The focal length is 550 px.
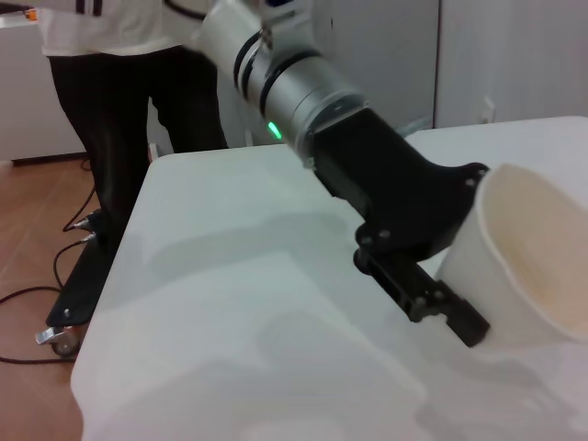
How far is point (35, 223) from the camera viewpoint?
78.39 inches

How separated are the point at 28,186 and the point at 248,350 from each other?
2.04m

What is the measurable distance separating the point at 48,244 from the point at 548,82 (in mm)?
1581

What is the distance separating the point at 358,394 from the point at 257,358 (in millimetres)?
87

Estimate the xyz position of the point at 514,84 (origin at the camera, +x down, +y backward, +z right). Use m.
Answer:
(-0.310, -1.271, 0.486)

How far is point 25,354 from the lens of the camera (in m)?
1.48

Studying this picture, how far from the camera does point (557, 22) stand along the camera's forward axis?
1.03 m

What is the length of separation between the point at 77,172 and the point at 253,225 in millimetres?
1899

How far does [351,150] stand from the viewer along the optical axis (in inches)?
12.94

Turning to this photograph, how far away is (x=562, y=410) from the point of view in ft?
1.30

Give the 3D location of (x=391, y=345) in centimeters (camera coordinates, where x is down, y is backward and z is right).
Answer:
(10.1, -45.4, 7.4)

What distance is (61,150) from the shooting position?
7.665ft

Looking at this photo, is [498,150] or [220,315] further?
[498,150]

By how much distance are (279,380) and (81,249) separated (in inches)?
61.89

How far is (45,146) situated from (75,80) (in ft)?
4.31

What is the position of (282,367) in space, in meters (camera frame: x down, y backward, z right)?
(0.115, -0.440, -0.014)

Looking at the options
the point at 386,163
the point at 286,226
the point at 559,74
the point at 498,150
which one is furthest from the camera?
the point at 559,74

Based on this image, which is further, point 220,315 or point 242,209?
point 242,209

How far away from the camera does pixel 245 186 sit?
0.68 m

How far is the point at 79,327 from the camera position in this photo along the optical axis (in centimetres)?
142.5

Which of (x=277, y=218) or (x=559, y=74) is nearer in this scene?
(x=277, y=218)

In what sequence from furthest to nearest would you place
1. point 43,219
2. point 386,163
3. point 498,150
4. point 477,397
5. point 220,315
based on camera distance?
point 43,219, point 498,150, point 220,315, point 477,397, point 386,163

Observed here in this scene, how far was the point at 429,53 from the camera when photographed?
189.6cm
